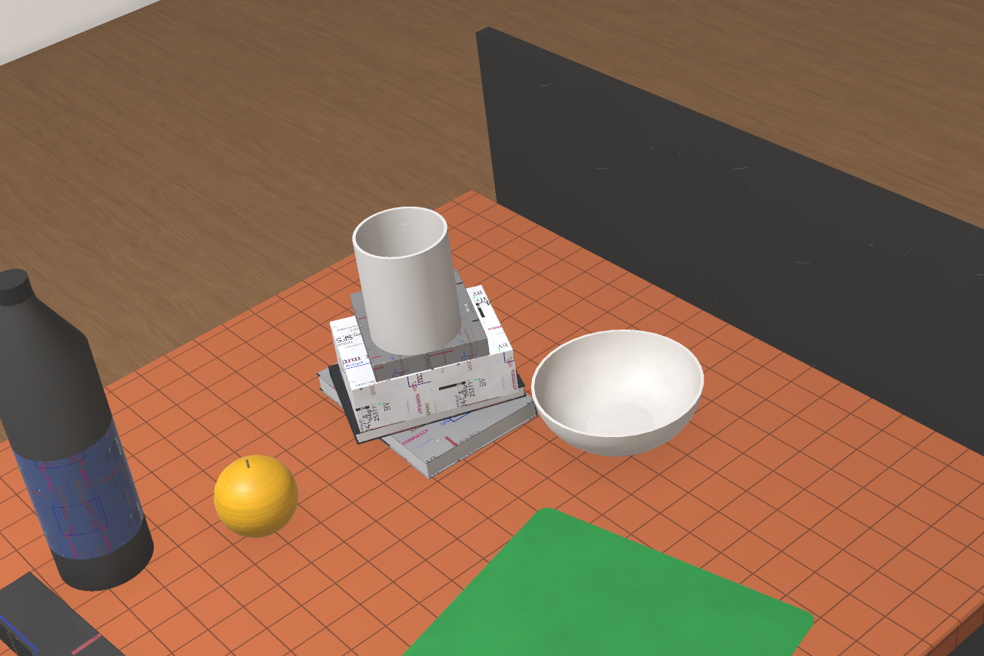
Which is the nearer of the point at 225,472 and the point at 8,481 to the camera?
the point at 225,472

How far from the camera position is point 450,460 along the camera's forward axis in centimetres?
149.1

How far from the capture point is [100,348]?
319.4 centimetres

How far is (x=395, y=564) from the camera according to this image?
1.393 meters

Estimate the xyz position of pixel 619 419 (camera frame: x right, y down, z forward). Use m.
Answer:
(0.123, 0.089, 1.515)

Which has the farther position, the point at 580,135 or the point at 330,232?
the point at 330,232

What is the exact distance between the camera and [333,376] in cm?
157.1

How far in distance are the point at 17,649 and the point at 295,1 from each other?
3366mm

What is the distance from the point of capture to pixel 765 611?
1302 mm

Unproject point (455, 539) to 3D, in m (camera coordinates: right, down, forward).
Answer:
(-0.033, 0.190, 1.411)

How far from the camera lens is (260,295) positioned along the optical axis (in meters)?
3.286

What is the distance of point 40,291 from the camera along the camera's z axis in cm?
339.1

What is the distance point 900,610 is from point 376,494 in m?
0.487

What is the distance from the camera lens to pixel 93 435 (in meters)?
1.325

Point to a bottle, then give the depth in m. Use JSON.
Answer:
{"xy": [68, 443], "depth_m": 1.311}

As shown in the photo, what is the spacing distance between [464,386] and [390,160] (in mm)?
2244

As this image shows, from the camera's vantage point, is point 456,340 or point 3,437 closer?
point 456,340

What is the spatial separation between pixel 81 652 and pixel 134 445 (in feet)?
1.017
